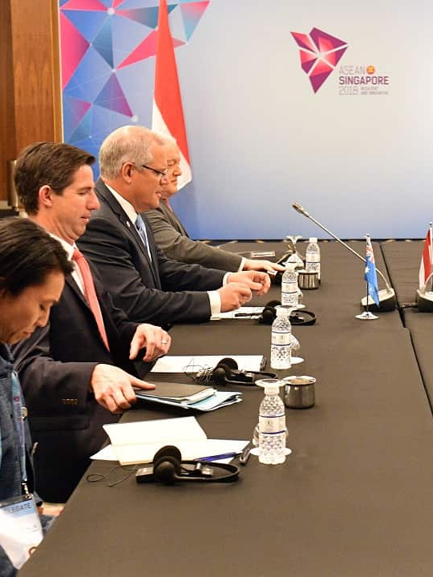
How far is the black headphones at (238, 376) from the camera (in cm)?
307.0
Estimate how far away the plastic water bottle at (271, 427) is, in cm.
239.6
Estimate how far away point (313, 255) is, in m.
4.96
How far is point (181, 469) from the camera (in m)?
2.28
